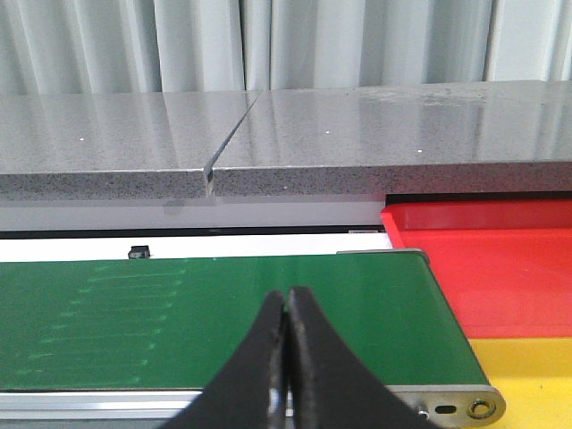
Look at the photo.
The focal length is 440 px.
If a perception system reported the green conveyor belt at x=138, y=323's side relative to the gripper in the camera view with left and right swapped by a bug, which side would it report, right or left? Right
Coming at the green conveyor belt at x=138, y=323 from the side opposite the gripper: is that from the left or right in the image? Left
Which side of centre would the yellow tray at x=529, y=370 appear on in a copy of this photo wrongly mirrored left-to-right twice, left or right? Right
